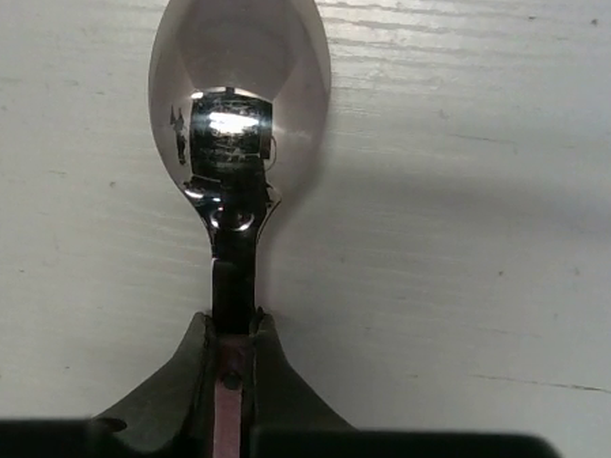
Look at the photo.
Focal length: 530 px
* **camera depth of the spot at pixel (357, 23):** 13.1 centimeters.
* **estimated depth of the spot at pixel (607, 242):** 14.0 centimeters.
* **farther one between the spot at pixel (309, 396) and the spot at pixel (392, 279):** The spot at pixel (392, 279).
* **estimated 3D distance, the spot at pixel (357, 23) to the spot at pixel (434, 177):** 4.2 centimeters.
